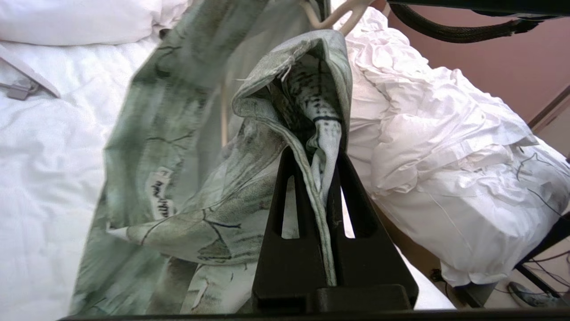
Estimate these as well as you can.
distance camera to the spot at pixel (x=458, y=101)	104.1 cm
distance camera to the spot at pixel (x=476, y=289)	117.0 cm
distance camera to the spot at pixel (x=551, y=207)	95.3 cm
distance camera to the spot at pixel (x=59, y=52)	67.7 cm
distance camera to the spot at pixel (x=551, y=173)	109.3 cm
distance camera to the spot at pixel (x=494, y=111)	121.0 cm
